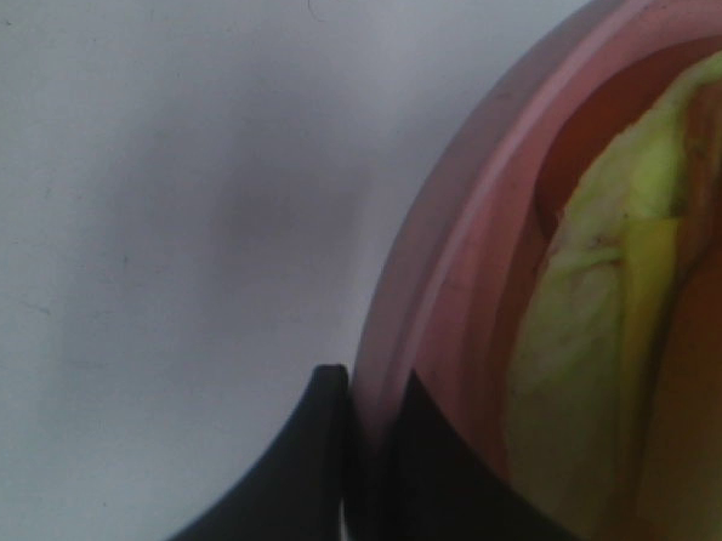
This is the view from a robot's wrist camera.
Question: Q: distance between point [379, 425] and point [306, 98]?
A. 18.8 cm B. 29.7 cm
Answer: A.

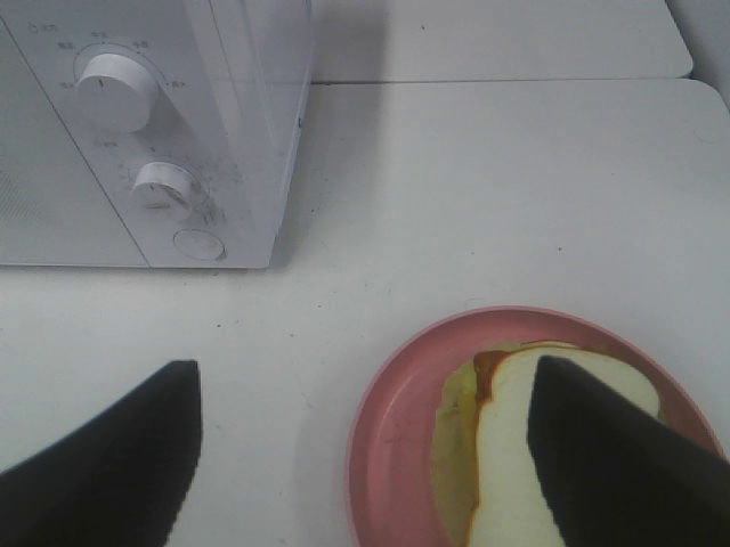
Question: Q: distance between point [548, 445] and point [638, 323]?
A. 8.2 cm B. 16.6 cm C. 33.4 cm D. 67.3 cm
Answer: C.

